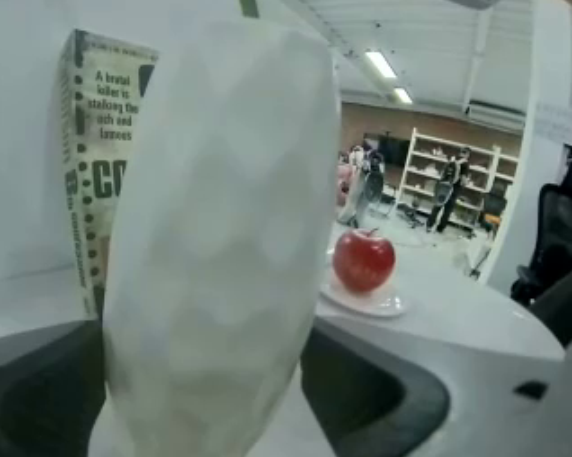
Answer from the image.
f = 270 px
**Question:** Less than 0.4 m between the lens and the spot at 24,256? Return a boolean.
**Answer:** true

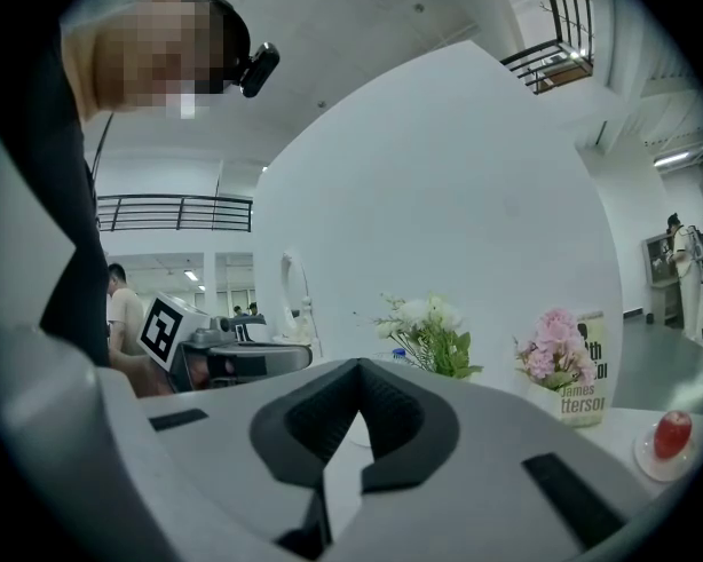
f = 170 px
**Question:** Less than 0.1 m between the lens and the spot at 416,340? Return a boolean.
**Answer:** false

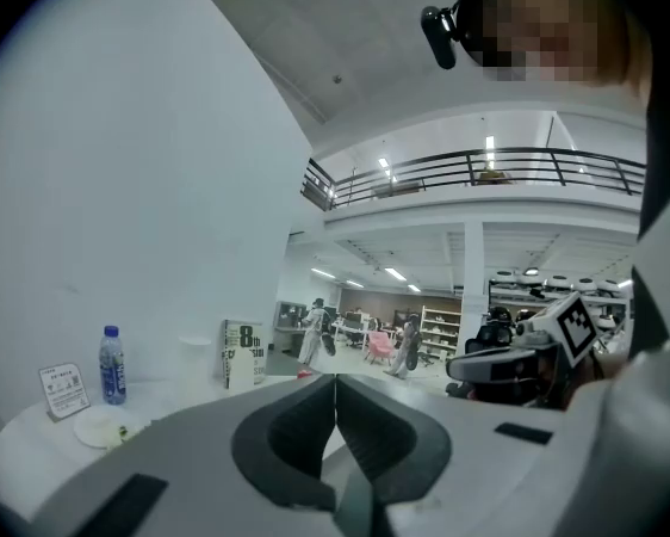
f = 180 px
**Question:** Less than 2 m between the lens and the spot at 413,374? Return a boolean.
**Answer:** false

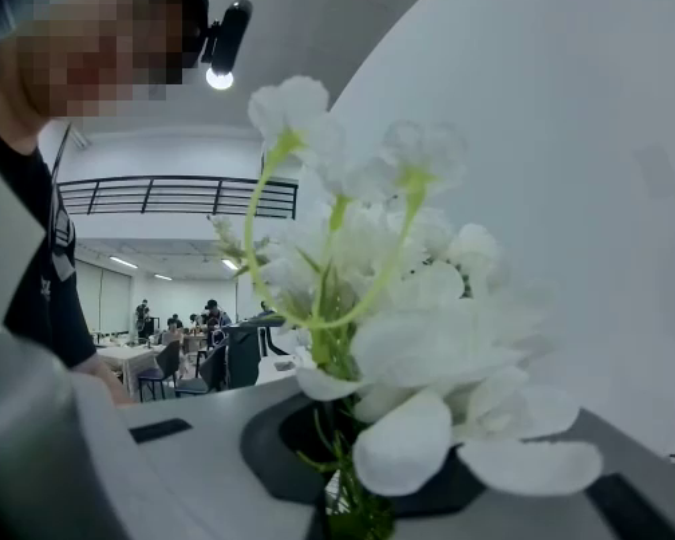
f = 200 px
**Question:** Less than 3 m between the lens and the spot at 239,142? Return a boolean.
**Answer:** false

